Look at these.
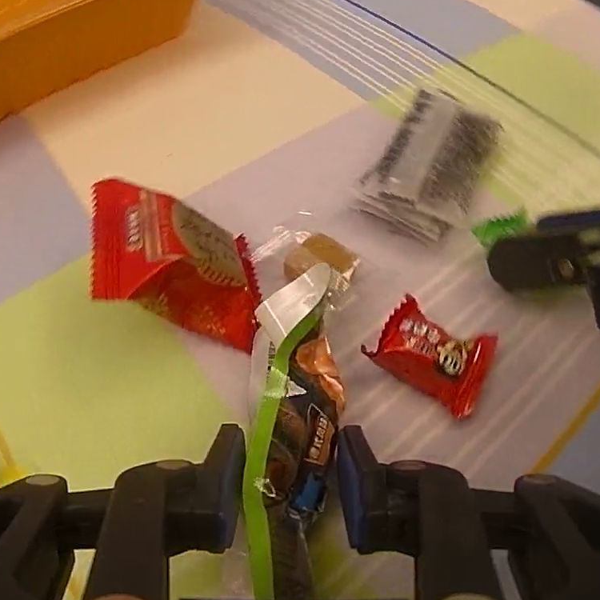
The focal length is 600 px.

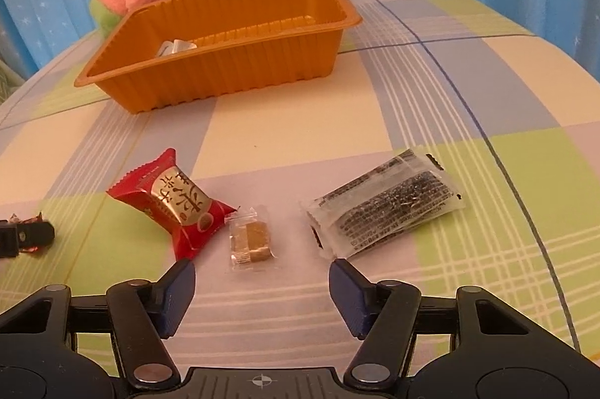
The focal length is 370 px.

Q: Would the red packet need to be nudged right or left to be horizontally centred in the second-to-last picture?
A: right
